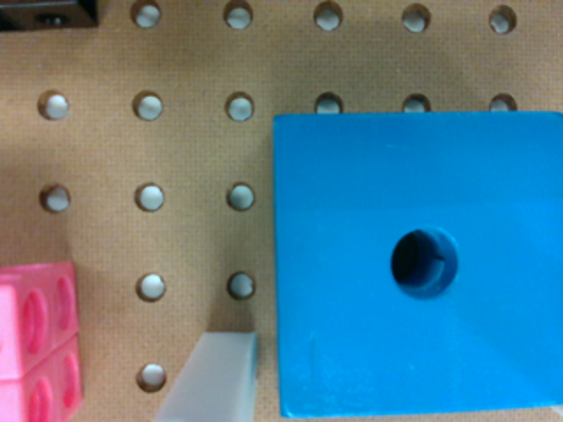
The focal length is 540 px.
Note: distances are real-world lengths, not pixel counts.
From point (220, 87) to point (268, 327) it is 2.6 inches.
Measured from the camera, the closer of point (350, 23) and point (310, 176) is point (310, 176).
The distance between the lens and point (255, 225) is 5.8 inches.
